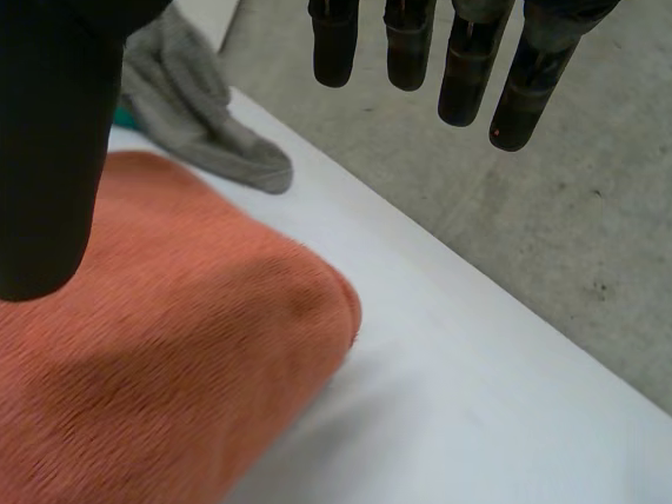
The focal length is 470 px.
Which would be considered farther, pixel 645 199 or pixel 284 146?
pixel 284 146

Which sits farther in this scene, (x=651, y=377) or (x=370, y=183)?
(x=370, y=183)

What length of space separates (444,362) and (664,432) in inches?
11.91

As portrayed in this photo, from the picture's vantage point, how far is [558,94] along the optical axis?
23.46 inches

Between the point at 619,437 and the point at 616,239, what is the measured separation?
25.0 centimetres

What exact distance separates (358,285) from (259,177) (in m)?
0.167

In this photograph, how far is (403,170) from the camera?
721 millimetres

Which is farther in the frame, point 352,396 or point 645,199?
point 645,199

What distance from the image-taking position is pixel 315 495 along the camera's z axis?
208 mm

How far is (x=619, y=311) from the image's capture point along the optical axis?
57.6cm

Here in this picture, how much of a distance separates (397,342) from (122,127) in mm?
325

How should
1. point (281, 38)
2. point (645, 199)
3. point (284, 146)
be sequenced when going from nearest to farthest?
point (645, 199) → point (284, 146) → point (281, 38)

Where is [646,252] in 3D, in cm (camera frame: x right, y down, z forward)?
(36.5, 0.1, 55.7)

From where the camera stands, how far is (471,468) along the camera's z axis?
0.279 metres

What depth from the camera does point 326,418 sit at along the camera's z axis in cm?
25.2

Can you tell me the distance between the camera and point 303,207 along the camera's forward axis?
0.502m

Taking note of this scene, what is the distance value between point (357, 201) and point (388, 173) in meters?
0.123

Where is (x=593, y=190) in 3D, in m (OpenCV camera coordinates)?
(0.318, -0.076, 0.583)

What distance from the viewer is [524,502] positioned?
0.277 metres

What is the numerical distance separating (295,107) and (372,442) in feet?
2.238

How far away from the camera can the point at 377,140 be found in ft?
2.434

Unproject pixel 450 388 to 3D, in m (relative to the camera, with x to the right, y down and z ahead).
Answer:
(0.083, 0.099, 0.342)

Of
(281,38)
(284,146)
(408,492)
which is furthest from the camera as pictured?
(281,38)
